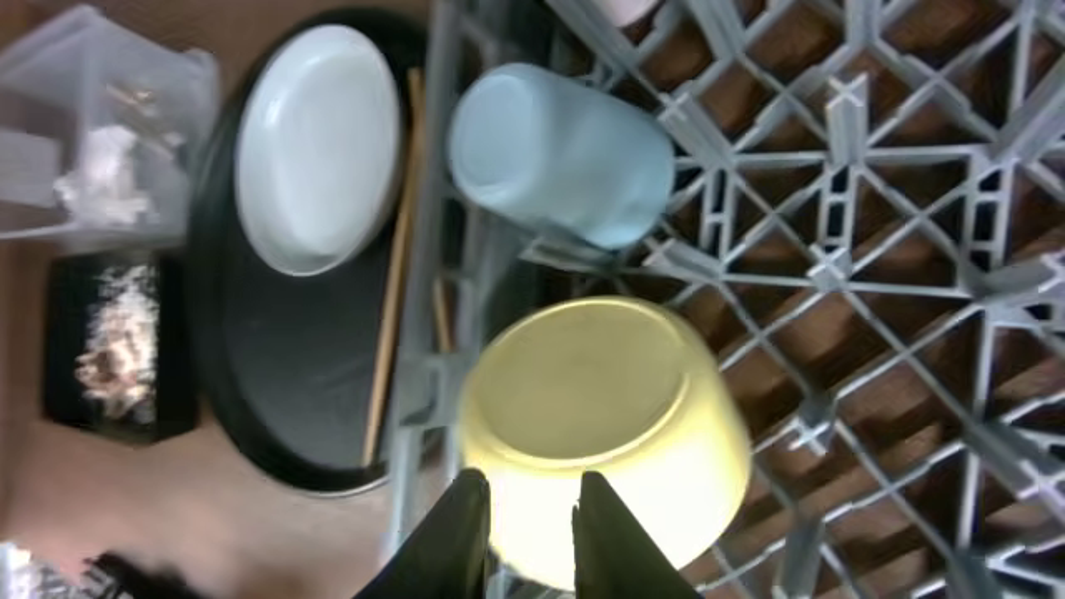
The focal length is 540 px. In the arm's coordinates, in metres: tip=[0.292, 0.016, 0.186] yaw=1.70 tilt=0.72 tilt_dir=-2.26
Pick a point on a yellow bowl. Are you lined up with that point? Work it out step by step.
Yellow bowl: at (599, 423)
Where the gripper would land if lowered vertically: (679, 422)
Gap right in the image ≈ -0.026 m
Gap up in the image ≈ -0.002 m
Image right, in the arm's axes = (cos(yaw), sin(yaw)) = (cos(1.70), sin(1.70)) = (-0.129, 0.992)
Image up, in the arm's axes = (-sin(yaw), cos(yaw)) = (-0.992, -0.129)
Move = gap right × image right + gap up × image up = -0.026 × (-0.129, 0.992) + (-0.002) × (-0.992, -0.129) = (0.005, -0.026) m
Target = tip + move = (0.292, 0.016) + (0.005, -0.026) = (0.297, -0.010) m
Distance to move = √(0.005² + (-0.026)²) = 0.026 m
Lined up (within 0.02 m)? 0.026 ≥ 0.02, so no
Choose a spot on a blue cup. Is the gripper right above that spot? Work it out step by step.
Blue cup: at (558, 153)
Where the gripper would land if lowered vertically: (679, 422)
Gap right in the image ≈ -0.044 m
Gap up in the image ≈ 0.098 m
Image right, in the arm's axes = (cos(yaw), sin(yaw)) = (cos(1.70), sin(1.70)) = (-0.129, 0.992)
Image up, in the arm's axes = (-sin(yaw), cos(yaw)) = (-0.992, -0.129)
Move = gap right × image right + gap up × image up = -0.044 × (-0.129, 0.992) + 0.098 × (-0.992, -0.129) = (-0.092, -0.056) m
Target = tip + move = (0.292, 0.016) + (-0.092, -0.056) = (0.200, -0.040) m
Distance to move = √((-0.092)² + (-0.056)²) = 0.108 m
Lined up (within 0.02 m)? 0.108 ≥ 0.02, so no
